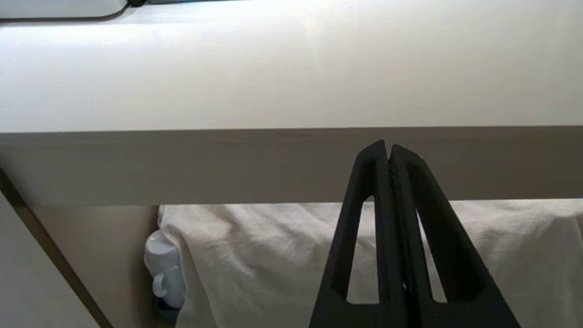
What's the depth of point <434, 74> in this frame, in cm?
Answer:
~46.7 cm
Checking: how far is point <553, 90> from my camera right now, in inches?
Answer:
~17.0 in
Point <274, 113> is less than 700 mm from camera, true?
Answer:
yes
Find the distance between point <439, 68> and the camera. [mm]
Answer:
~474 mm
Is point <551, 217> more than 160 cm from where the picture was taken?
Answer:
no
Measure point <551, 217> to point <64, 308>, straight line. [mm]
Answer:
~678 mm
